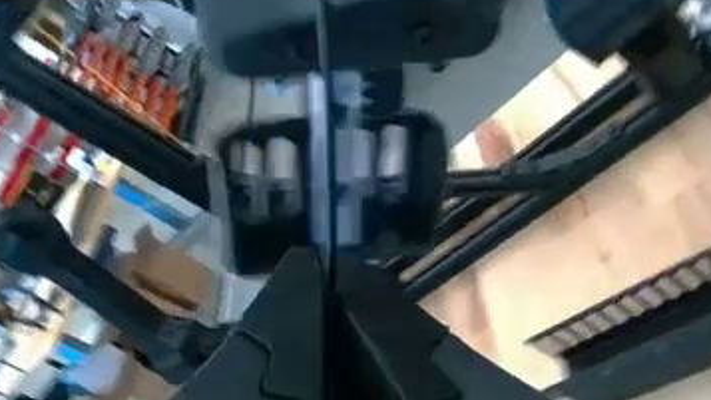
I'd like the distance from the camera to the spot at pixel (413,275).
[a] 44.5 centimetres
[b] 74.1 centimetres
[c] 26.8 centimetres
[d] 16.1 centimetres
b
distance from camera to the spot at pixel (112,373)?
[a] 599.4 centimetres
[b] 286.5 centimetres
b
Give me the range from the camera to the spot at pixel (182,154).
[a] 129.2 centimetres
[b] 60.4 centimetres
b
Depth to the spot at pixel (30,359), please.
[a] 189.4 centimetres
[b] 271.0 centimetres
b
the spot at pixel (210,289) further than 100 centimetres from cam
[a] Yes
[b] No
a
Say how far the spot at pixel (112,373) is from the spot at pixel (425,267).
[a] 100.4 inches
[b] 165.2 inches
a
